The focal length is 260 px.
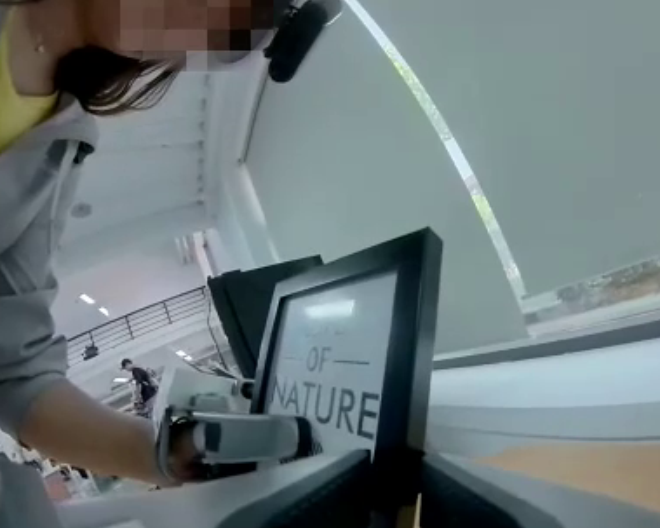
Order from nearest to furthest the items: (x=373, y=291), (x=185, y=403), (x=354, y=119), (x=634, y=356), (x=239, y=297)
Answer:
(x=373, y=291)
(x=185, y=403)
(x=634, y=356)
(x=239, y=297)
(x=354, y=119)

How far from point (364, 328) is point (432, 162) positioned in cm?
84.6

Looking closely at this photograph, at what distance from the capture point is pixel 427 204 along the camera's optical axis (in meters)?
0.87

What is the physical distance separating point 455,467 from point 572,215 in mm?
708

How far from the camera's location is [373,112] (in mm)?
1001

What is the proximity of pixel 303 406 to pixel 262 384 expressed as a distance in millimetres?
57

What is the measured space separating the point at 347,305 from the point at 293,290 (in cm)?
6.9

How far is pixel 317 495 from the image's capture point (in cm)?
6.0

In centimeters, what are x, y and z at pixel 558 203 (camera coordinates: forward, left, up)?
(50.9, -54.3, 18.4)

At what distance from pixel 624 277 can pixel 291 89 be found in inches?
69.34

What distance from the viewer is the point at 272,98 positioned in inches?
67.91

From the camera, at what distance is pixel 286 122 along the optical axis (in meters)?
1.62

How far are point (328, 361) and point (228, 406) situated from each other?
0.443 feet

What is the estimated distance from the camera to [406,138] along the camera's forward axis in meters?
0.89

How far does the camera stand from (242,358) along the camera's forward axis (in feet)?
2.37

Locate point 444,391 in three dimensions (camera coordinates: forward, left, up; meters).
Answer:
(0.706, -0.354, -0.396)

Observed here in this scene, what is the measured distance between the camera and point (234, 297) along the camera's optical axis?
0.77 metres

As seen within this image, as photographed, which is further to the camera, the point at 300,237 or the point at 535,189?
the point at 300,237

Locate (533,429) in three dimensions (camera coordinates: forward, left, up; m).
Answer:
(0.379, -0.430, -0.344)

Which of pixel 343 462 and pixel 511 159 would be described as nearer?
pixel 343 462

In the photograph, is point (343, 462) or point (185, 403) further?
point (185, 403)

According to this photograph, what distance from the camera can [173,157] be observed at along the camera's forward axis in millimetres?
2508

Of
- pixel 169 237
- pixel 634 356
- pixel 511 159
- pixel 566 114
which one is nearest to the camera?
pixel 634 356
